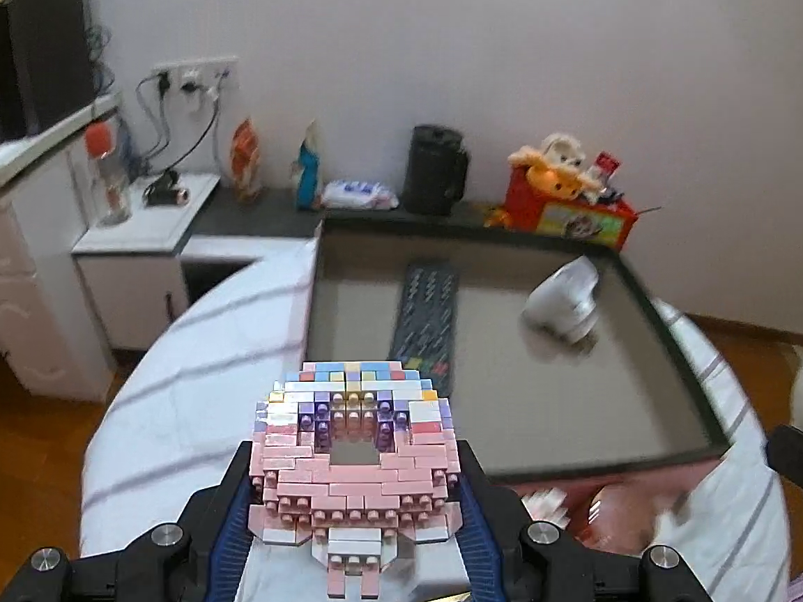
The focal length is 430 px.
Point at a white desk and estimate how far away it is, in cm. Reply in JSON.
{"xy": [12, 218], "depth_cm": 65.4}
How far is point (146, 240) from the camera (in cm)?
90.5
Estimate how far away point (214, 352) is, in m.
0.30
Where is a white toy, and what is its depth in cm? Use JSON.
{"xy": [563, 302], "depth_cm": 30.9}
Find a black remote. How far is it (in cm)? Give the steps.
Pixel: (427, 322)
Edge pixels: (394, 325), (455, 330)
Span in the image = sqrt((455 - 394)**2 + (330 - 325)**2) = 61 px
True span ~ 4.6 cm
Depth = focal length * true span / span in the image = 430 * 4.6 / 61 = 32.4 cm
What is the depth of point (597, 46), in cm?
81.8
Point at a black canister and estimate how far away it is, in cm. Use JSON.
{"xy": [434, 180], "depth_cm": 100.6}
